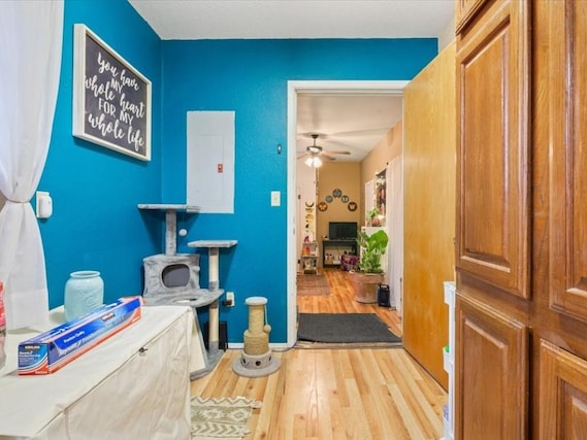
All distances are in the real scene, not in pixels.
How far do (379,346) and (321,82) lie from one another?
7.23ft

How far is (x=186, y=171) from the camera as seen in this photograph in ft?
8.17

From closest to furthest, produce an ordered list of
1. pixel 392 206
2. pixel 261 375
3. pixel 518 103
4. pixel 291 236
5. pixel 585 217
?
1. pixel 585 217
2. pixel 518 103
3. pixel 261 375
4. pixel 291 236
5. pixel 392 206

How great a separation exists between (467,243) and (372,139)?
4.40 m

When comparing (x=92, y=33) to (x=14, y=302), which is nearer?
(x=14, y=302)

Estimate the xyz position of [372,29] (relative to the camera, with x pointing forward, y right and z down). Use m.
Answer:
(2.28, 0.60, -1.44)

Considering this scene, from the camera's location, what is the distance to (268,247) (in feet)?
8.13

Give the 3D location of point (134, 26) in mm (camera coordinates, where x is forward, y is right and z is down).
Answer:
(2059, -1075, -1313)

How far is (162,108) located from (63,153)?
1191 mm

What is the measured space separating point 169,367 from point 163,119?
1991mm

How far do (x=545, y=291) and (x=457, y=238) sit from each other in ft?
1.29

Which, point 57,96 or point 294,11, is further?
point 294,11

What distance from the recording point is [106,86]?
1721 mm

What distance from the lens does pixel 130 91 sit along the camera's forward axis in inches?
77.7

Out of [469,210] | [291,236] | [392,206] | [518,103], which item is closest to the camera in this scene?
[518,103]

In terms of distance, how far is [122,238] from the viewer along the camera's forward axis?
1.93 metres

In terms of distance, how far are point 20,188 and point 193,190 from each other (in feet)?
4.60

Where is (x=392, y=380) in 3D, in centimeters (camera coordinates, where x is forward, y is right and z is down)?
(199, 66, 106)

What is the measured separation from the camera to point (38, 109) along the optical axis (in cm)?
115

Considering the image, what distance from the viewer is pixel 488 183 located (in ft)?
2.74

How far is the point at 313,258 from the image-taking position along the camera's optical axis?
6.18 m

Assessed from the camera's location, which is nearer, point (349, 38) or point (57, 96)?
point (57, 96)

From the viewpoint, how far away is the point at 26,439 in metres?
0.59
